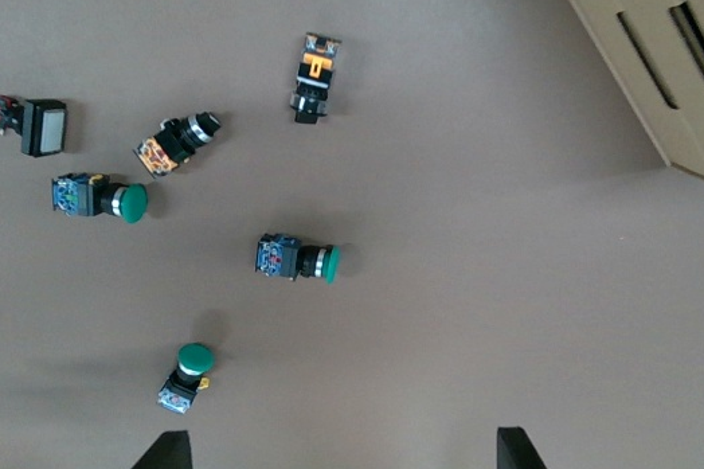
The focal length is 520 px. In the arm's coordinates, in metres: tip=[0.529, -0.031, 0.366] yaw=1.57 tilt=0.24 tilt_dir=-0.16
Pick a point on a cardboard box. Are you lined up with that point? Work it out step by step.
Cardboard box: at (699, 45)
Going straight down, the gripper lands at: (378, 180)
Gap right in the picture ≈ 0.199 m
Gap up in the picture ≈ 0.118 m
Picture right, in the arm's axes = (cos(yaw), sin(yaw)) = (cos(1.57), sin(1.57)) = (0.001, 1.000)
Picture up, in the arm's axes = (-sin(yaw), cos(yaw)) = (-1.000, 0.001)
Move = gap right * picture right + gap up * picture up = 0.199 * (0.001, 1.000) + 0.118 * (-1.000, 0.001) = (-0.118, 0.199) m
Target = tip + move = (0.529, -0.031) + (-0.118, 0.199) = (0.411, 0.168) m
Distance to move = sqrt((-0.118)^2 + 0.199^2) = 0.231 m
Lined up (within 0.02 m)? 0.231 >= 0.02, so no
